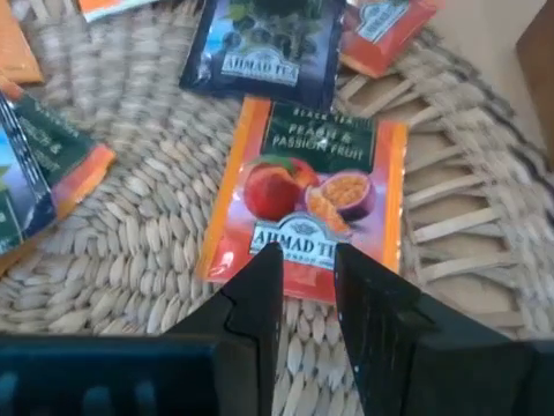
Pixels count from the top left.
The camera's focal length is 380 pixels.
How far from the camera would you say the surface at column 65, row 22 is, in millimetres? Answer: Roughly 171 millimetres.
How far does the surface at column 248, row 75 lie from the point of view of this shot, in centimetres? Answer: 16.1 centimetres from the camera.
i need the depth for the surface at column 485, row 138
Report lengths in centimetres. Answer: Roughly 15.5 centimetres.
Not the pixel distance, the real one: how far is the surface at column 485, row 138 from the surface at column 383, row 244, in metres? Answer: 0.068 metres
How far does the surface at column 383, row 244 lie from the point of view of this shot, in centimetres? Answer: Close to 13.1 centimetres.
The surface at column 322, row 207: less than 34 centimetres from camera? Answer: yes
